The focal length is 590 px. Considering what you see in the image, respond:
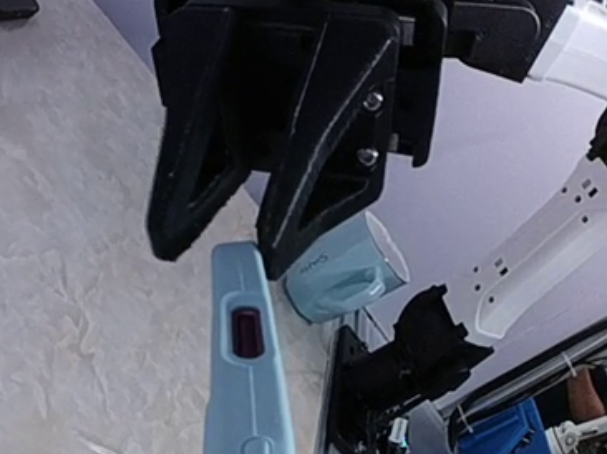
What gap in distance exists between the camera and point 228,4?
0.182 meters

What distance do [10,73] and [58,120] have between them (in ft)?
0.174

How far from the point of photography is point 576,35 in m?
0.292

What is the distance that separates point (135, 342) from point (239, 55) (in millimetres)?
226

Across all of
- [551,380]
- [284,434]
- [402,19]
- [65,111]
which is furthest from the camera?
[551,380]

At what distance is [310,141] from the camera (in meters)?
0.149

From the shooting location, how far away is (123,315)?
0.355m

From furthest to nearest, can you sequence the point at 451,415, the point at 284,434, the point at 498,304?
the point at 451,415 > the point at 498,304 > the point at 284,434

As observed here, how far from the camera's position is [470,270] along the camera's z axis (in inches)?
21.96

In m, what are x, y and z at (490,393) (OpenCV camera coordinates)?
(0.281, 0.242, 0.820)

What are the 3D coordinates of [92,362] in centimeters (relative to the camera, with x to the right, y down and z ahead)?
(-11.8, 7.6, 30.8)

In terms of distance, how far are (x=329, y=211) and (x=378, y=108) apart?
0.113 feet

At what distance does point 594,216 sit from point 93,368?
1.368ft

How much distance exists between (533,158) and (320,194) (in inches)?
23.81

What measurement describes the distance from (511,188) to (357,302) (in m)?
0.290

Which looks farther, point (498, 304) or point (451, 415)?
point (451, 415)

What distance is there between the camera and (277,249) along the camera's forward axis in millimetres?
142

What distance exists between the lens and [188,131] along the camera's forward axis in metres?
0.155

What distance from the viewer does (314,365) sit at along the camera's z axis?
0.563 metres

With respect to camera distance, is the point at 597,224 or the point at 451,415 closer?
the point at 597,224

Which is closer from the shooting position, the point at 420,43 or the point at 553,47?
the point at 420,43

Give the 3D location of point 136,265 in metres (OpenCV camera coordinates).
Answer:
(-0.117, 0.027, 0.401)

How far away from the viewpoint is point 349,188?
18.4 centimetres
